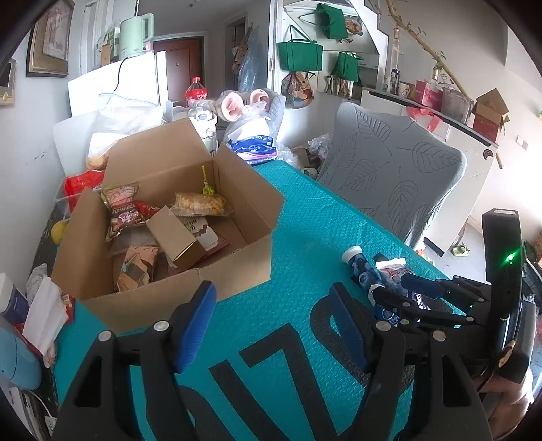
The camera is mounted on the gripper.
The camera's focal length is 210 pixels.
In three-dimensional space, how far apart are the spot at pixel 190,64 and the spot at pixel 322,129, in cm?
267.1 cm
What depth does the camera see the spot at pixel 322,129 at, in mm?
2180 mm
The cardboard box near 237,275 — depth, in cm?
22.9 cm
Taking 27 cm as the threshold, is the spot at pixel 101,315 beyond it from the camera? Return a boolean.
false
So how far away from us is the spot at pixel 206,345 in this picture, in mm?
203 mm
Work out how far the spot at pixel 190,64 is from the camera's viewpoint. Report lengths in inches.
102.3 in
